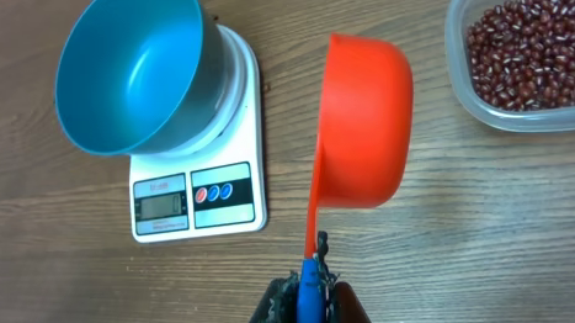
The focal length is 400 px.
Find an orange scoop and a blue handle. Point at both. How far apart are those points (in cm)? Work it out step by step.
Orange scoop: at (368, 79), depth ≈ 11.7 cm
Blue handle: at (310, 311), depth ≈ 7.6 cm
Offset across the image ≈ 5.4 cm
Depth offset = 11.7 - 7.6 = 4.1 cm
Straight-line distance = √(offset across the image² + depth offset²) = √(5.4² + 4.1²) = 6.8 cm
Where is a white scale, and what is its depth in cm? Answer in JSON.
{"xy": [196, 183], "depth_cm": 38.4}
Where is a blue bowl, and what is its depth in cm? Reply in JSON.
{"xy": [138, 79], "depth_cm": 41.3}
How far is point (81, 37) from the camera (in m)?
0.377
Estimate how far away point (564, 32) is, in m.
0.264
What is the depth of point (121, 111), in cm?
40.2
